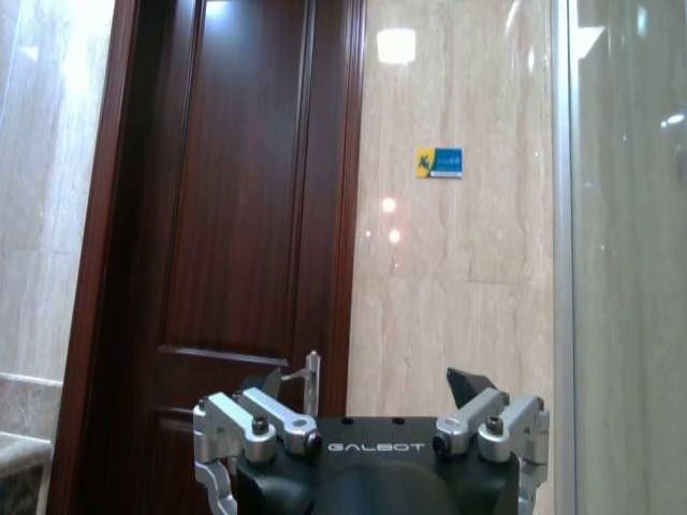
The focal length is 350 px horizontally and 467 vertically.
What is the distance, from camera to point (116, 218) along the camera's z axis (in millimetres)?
1077

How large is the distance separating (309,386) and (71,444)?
673 millimetres

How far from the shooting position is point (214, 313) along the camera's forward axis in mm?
1079

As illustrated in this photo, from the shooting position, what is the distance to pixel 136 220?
1146 mm

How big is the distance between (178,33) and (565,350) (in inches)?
55.55

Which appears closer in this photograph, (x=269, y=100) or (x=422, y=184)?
(x=422, y=184)

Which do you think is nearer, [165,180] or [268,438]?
[268,438]

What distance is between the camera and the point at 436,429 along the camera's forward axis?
0.14 meters

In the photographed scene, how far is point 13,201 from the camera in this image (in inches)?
43.71

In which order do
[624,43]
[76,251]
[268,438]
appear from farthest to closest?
[76,251] → [624,43] → [268,438]

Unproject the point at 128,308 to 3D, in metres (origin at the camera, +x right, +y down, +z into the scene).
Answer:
(-0.704, 0.112, 1.114)

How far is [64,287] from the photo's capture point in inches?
41.52

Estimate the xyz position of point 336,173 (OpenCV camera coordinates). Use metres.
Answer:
(-0.032, -0.186, 0.980)

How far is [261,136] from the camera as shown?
114.2 cm

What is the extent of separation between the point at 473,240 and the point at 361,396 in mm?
419

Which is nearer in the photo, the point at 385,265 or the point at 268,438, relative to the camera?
the point at 268,438

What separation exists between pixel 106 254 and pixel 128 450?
44.9 cm

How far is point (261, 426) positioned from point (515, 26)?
3.677 ft

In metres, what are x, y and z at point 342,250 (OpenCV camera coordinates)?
(-0.013, -0.023, 0.932)

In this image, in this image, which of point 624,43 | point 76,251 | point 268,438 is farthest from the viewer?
point 76,251

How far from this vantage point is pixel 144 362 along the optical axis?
108.4 centimetres

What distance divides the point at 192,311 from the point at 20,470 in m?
0.50

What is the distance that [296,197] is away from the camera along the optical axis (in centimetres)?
109.5
